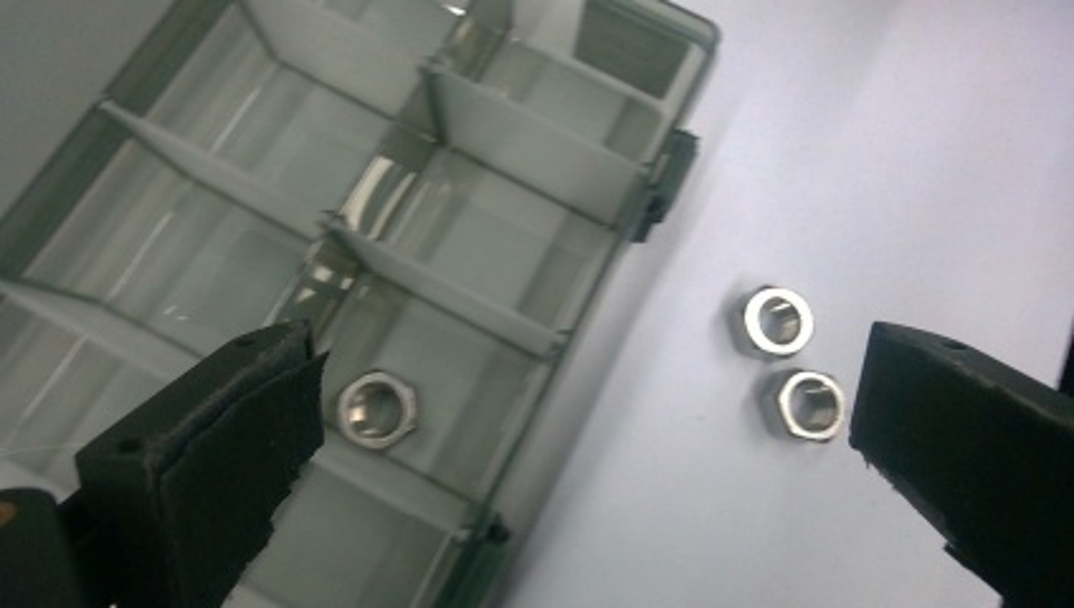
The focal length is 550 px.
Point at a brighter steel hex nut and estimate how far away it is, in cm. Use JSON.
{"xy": [811, 399], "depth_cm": 16.5}
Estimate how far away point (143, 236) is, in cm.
16.4
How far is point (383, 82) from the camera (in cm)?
16.0
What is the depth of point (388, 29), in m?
0.184
